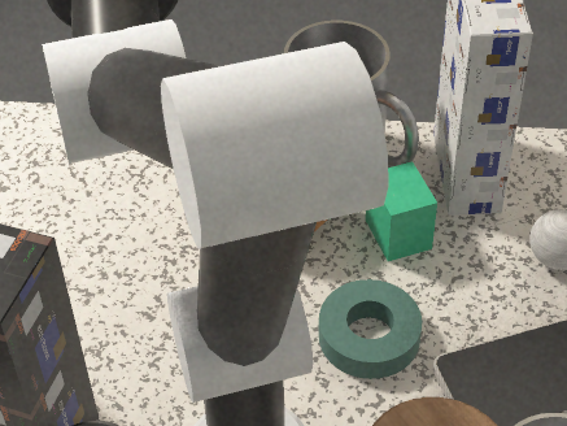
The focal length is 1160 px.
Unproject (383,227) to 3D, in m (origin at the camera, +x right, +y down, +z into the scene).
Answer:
(0.071, 0.011, 0.828)

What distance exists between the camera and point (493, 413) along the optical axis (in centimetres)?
74.3

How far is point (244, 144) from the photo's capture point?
0.36 meters

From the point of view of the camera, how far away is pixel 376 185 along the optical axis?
0.38 m

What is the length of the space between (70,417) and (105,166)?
265 millimetres

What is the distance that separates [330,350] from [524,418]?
0.434ft

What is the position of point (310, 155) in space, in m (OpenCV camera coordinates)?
(0.009, -0.018, 0.370)

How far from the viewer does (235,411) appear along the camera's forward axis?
62.7 cm

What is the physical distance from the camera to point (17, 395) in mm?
627

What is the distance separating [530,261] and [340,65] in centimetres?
49.2

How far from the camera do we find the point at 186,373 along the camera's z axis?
60.2 centimetres

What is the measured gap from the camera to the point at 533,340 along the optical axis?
780 mm

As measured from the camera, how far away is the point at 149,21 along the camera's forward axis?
57.6cm
